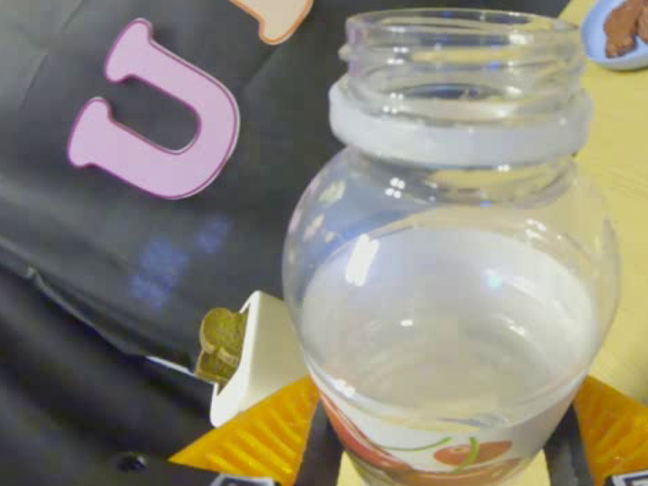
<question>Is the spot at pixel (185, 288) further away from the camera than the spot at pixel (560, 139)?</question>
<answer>yes</answer>
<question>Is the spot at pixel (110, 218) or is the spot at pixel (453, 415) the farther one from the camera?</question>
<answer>the spot at pixel (110, 218)</answer>
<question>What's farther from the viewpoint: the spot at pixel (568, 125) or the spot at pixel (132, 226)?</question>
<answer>the spot at pixel (132, 226)</answer>
